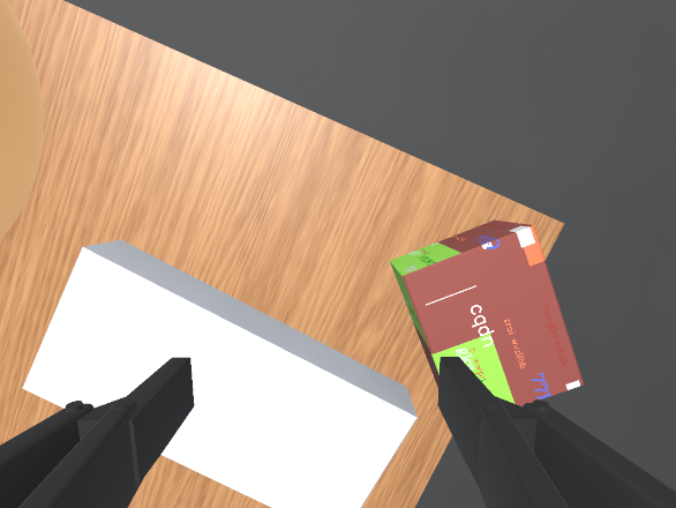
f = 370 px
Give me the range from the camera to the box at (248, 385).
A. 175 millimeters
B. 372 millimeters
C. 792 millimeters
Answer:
A
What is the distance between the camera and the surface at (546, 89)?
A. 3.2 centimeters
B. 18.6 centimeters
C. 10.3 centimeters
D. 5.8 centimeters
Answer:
B
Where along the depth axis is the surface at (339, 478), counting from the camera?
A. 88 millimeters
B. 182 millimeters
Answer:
B
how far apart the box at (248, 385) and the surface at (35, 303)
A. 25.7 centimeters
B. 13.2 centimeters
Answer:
B
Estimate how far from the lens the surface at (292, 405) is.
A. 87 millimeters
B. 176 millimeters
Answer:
B
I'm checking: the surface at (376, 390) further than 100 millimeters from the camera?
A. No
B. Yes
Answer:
B
